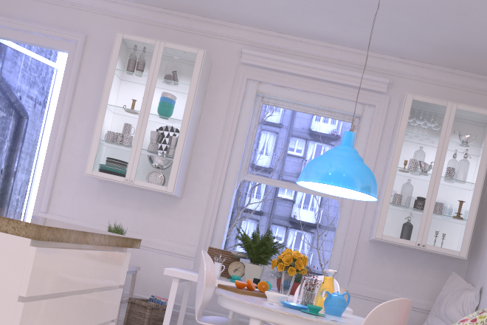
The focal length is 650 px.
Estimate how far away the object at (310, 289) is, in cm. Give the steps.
Edges: (314, 275), (302, 304)
Actual size ≈ 20.1 cm
Apparent size = √((314 - 302)² + (304 - 275)²) = 31 px
Distance = focal length × actual size / apparent size = 650 × 20.1 / 31 = 421.5 cm
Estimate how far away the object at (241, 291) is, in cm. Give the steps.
Edges: (217, 286), (265, 296)
Actual size ≈ 31.5 cm
Apparent size = √((265 - 217)² + (296 - 286)²) = 49 px
Distance = focal length × actual size / apparent size = 650 × 31.5 / 49 = 417.9 cm
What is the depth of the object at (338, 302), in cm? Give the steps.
Edges: (323, 302), (349, 302)
Actual size ≈ 15.7 cm
Apparent size = 349 - 323 = 26 px
Distance = focal length × actual size / apparent size = 650 × 15.7 / 26 = 392.5 cm
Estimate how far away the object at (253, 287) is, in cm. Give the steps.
Edges: (234, 282), (269, 287)
Actual size ≈ 23.0 cm
Apparent size = √((269 - 234)² + (287 - 282)²) = 35 px
Distance = focal length × actual size / apparent size = 650 × 23.0 / 35 = 427.1 cm
